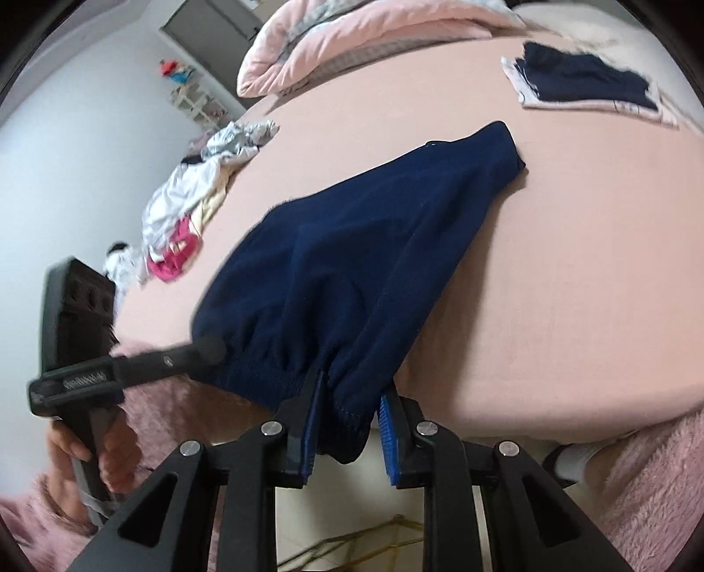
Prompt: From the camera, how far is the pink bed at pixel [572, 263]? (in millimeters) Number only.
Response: 129

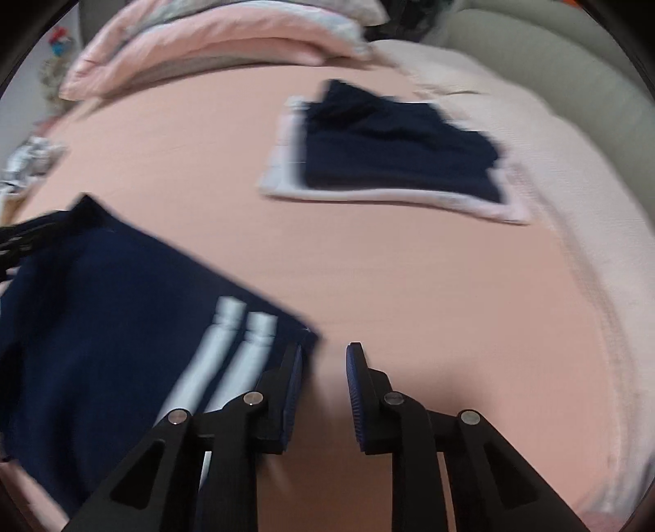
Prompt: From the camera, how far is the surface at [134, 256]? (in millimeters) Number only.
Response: 143

